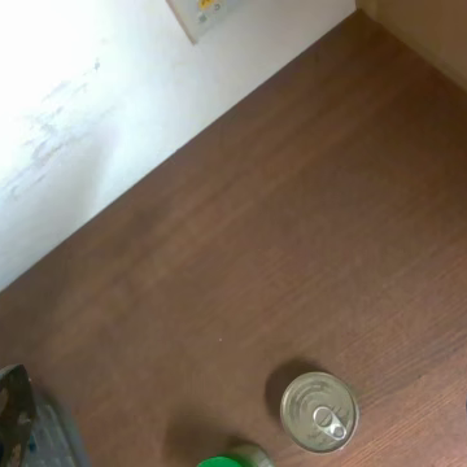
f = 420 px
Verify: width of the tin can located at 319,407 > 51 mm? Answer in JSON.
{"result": true}
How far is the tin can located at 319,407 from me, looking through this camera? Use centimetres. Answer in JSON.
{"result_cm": 41.2}
